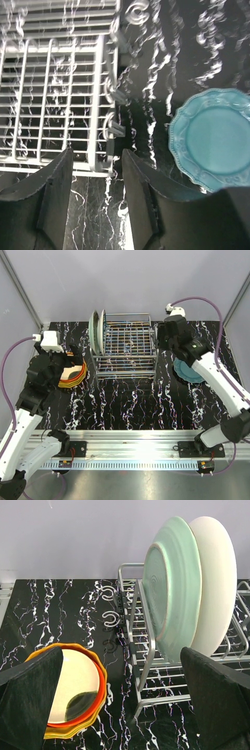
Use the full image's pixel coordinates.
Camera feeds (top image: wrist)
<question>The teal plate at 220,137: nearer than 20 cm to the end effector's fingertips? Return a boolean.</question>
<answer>False</answer>
